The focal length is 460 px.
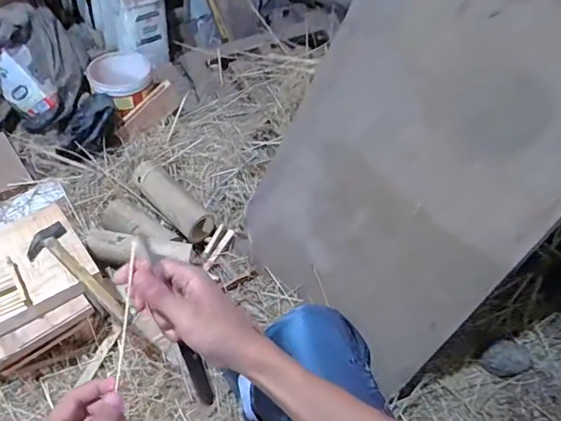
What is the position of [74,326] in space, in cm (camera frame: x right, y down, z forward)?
(-38.6, 21.7, 78.2)

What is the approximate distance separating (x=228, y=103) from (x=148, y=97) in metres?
0.230

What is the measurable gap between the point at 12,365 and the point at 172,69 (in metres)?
1.052

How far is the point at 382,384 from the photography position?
95.1 centimetres

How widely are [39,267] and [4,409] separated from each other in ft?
0.938

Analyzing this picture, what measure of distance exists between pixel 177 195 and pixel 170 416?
0.476 m

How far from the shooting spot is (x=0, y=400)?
2.501 feet

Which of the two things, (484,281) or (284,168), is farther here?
(284,168)

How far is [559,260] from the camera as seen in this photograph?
3.534 feet

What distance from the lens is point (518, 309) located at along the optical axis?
3.693ft

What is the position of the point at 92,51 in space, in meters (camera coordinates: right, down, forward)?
(-0.612, -0.509, 1.446)

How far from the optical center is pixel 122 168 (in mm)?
1124

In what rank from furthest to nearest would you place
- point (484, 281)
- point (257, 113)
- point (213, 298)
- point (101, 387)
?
1. point (257, 113)
2. point (484, 281)
3. point (213, 298)
4. point (101, 387)

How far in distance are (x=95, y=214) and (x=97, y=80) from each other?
38.4cm

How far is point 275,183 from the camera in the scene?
3.211 feet

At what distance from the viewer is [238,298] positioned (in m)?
1.009

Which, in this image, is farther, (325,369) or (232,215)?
(232,215)

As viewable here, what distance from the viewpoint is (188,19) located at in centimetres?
162.0

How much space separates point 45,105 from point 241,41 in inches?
25.21

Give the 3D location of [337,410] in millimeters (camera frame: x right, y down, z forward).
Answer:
(46, 169, 383)

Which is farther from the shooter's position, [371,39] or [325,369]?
[371,39]

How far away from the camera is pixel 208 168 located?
1.139m

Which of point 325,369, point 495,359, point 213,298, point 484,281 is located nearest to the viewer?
point 213,298
